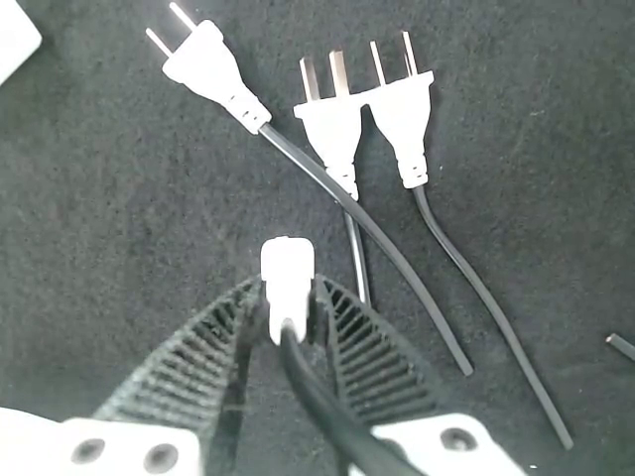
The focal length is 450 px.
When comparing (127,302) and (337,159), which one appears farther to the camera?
(127,302)

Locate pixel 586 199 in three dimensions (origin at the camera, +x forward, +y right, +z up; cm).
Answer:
(16.8, 10.2, 1.2)

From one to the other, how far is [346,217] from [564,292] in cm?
8.9

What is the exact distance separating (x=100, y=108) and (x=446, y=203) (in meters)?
0.137

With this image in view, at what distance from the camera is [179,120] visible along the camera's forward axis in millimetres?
172

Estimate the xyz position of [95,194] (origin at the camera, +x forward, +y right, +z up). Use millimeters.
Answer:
(180, -86, 15)

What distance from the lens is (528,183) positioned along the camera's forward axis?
0.553ft

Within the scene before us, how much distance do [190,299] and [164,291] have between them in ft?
0.037

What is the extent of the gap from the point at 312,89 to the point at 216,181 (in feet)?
0.166

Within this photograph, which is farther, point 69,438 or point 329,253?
point 329,253

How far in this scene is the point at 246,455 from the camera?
0.196 meters

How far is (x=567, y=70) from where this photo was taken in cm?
16.1

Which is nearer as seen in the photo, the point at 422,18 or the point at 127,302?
the point at 422,18

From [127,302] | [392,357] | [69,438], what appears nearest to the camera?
[69,438]

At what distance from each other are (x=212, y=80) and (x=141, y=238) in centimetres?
6.9

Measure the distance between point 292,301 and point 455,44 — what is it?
0.359 ft

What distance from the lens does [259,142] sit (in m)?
0.172

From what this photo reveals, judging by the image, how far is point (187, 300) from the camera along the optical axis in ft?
0.608

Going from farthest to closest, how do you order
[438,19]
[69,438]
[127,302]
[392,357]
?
[127,302] > [438,19] > [392,357] > [69,438]

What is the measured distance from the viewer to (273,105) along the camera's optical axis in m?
0.169

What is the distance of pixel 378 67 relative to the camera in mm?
163

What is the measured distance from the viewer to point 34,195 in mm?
182

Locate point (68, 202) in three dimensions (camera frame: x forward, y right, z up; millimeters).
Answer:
(181, -97, 12)
